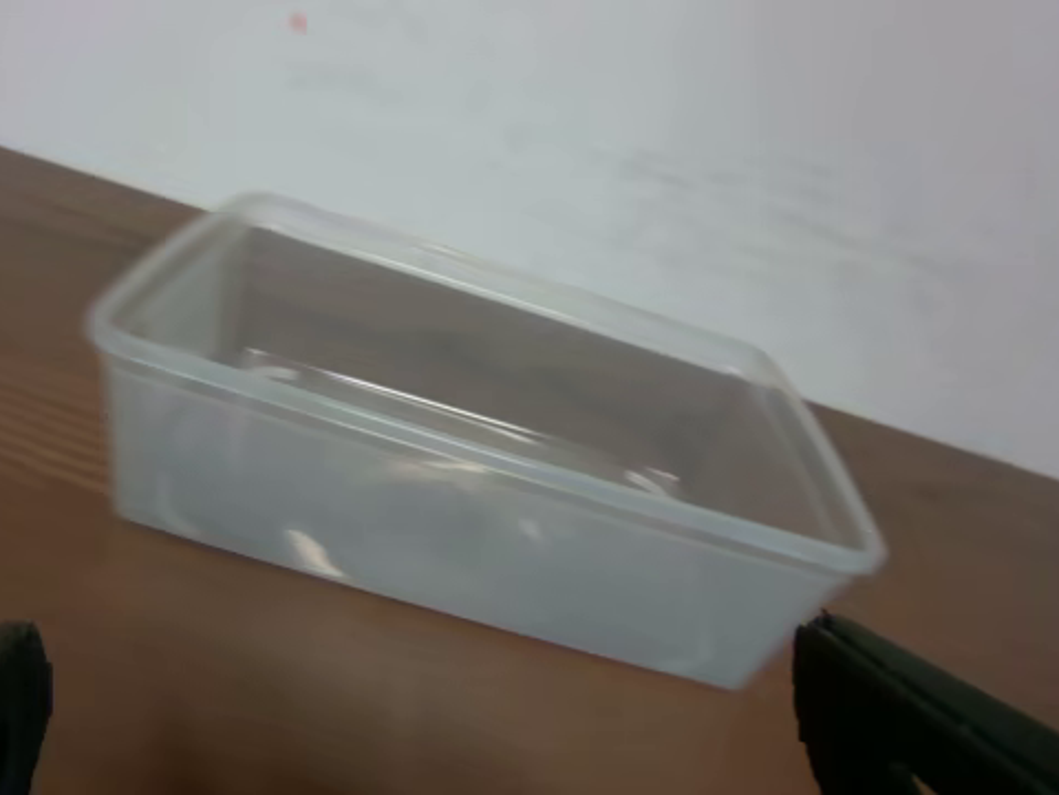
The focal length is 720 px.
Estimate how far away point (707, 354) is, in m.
0.42
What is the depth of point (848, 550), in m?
0.27
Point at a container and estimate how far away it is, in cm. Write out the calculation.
Pixel: (568, 495)
Edges: (89, 323), (876, 566)
Span in pixels = sqrt((876 - 89)**2 + (566 - 323)**2) = 824 px
Physical span ~ 30.3 cm
Distance = focal length * physical span / span in pixels = 720 * 30.3 / 824 = 26.5 cm
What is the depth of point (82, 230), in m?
0.52
